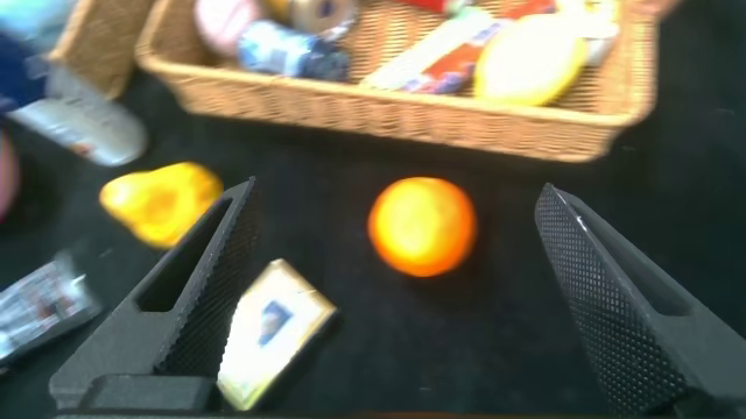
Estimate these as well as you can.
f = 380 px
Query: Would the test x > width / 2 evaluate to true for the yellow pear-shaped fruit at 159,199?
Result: No.
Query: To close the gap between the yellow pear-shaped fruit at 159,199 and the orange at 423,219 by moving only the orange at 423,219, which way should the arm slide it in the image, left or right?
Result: Left.
